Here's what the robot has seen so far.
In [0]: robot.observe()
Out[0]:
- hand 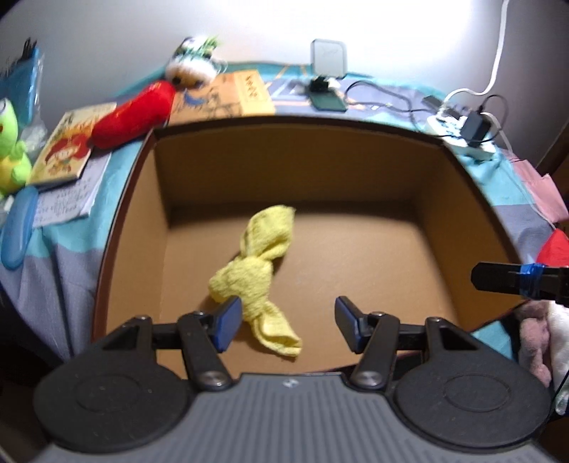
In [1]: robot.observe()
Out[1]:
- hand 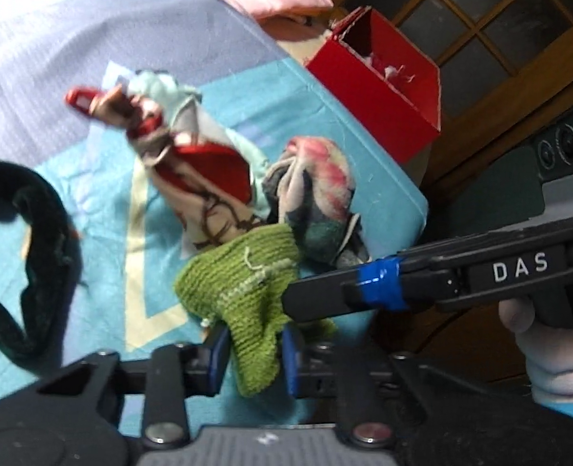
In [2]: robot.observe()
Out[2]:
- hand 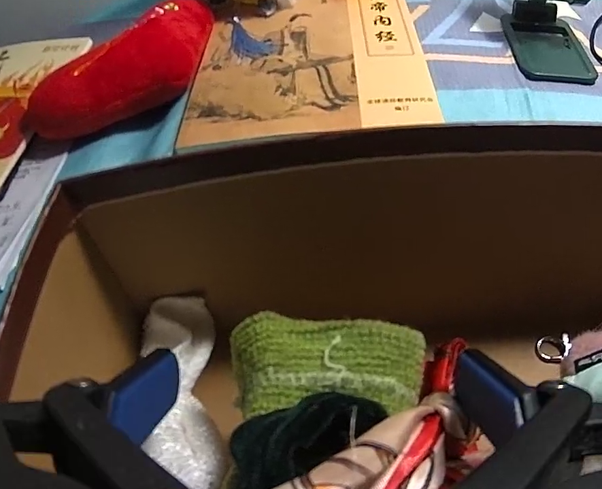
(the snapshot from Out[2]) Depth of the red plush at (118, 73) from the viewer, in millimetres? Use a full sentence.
The range from the camera to the red plush at (118, 73) is 345 millimetres.
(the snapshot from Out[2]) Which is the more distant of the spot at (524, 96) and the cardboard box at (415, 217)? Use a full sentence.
Depth comparison of the spot at (524, 96) and the cardboard box at (415, 217): the farther is the spot at (524, 96).
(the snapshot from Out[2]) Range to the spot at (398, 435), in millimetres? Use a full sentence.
The distance between the camera and the spot at (398, 435) comes out to 114 millimetres.
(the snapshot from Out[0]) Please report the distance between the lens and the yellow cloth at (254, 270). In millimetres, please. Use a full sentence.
From where the picture was taken, the yellow cloth at (254, 270) is about 216 millimetres away.
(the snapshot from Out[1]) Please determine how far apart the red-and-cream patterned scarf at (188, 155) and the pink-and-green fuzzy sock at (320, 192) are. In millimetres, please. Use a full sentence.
The distance of the red-and-cream patterned scarf at (188, 155) from the pink-and-green fuzzy sock at (320, 192) is about 71 millimetres.
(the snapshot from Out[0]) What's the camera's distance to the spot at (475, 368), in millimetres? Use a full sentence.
The distance between the camera and the spot at (475, 368) comes out to 54 millimetres.
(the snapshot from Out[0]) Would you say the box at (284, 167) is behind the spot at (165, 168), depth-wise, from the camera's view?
yes
